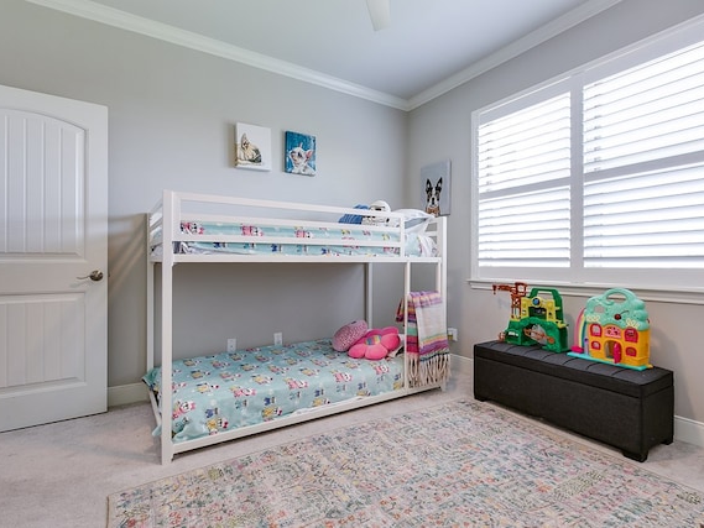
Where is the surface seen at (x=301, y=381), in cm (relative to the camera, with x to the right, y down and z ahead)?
(-31, 72, 232)

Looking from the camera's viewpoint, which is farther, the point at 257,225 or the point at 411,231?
the point at 411,231

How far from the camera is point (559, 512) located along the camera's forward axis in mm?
1458

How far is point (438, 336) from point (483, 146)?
5.49ft

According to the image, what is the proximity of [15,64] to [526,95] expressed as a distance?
343 centimetres

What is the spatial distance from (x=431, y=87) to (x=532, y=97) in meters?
1.10

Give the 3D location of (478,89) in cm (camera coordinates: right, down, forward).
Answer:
(110, -151, 324)

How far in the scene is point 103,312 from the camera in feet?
8.04

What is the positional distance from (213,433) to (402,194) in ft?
9.63

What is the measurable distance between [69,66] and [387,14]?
2147mm

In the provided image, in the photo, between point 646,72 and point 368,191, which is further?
point 368,191

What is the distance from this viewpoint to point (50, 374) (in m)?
2.31

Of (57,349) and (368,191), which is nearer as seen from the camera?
(57,349)

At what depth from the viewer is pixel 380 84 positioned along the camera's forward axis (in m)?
3.59

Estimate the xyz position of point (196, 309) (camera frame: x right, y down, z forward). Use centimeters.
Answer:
(-119, 35, 291)

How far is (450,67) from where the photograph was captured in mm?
3257

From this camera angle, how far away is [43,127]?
2.28 m

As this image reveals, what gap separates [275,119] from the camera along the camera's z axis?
3229mm

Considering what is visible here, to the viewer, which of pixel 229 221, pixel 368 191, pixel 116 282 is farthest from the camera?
pixel 368 191

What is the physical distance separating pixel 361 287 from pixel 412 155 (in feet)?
4.96

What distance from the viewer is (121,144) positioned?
2643 millimetres

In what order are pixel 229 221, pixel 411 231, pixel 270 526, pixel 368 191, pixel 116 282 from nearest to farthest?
pixel 270 526 → pixel 229 221 → pixel 116 282 → pixel 411 231 → pixel 368 191

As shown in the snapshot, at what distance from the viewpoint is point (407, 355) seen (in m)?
2.72
